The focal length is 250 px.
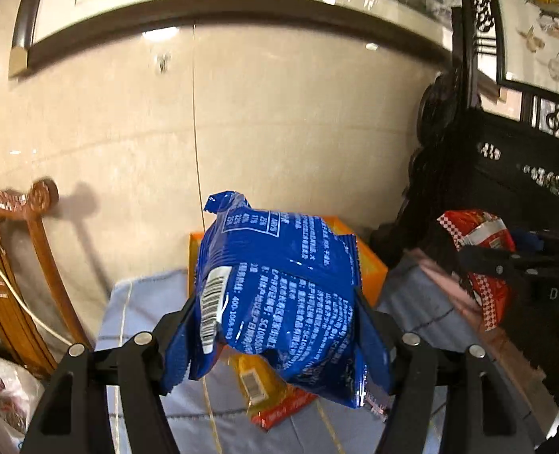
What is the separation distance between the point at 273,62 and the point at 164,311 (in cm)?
52.4

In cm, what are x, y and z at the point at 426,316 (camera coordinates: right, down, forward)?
(31.3, 19.0, 43.3)

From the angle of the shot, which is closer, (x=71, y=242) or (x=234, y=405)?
(x=234, y=405)

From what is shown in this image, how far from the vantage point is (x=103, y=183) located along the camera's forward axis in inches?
15.75

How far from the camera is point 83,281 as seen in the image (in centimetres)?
47.9

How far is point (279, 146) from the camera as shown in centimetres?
46.5

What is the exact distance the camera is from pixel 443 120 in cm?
42.5

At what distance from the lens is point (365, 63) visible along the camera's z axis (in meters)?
0.42

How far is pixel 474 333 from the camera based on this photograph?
1.203ft

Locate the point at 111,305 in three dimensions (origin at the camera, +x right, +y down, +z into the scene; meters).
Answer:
(-0.367, 0.172, 0.426)

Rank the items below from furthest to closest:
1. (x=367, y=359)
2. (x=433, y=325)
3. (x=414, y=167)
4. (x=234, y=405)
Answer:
1. (x=414, y=167)
2. (x=433, y=325)
3. (x=234, y=405)
4. (x=367, y=359)

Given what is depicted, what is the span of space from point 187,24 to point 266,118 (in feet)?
0.81

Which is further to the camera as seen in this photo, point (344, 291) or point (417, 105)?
point (417, 105)

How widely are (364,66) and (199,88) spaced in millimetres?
338

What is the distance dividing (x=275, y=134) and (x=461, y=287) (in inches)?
21.07

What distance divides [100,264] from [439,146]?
33.05 inches

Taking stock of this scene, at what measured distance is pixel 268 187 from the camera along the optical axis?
501 mm

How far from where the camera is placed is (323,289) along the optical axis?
0.09 metres

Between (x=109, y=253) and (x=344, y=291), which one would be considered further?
(x=109, y=253)

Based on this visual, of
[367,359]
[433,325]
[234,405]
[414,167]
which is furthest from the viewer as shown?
[414,167]

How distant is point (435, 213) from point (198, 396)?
65.2cm

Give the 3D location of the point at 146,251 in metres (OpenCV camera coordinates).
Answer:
(-0.298, 0.054, 0.494)

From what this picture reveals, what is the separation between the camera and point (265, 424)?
25.8 centimetres
